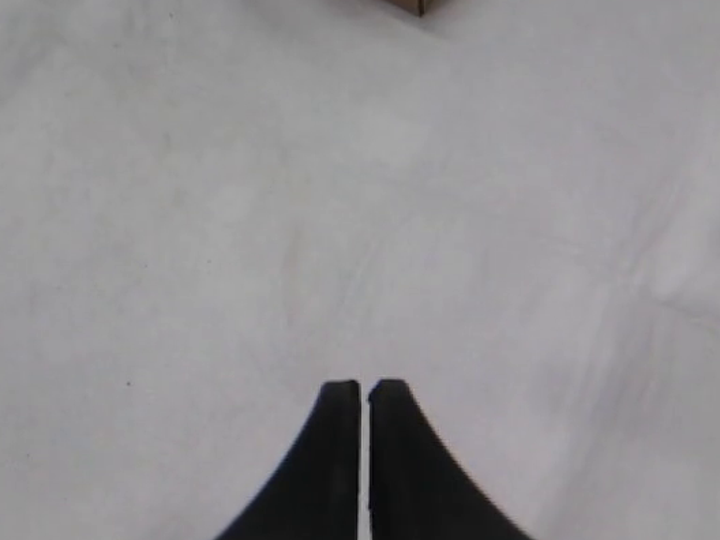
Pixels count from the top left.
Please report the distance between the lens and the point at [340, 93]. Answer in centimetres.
35.3

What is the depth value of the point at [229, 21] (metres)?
0.366

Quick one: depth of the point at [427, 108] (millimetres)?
347

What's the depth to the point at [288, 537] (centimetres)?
7.3

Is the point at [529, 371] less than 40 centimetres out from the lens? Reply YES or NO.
YES

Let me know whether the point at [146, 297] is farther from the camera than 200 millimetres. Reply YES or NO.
YES

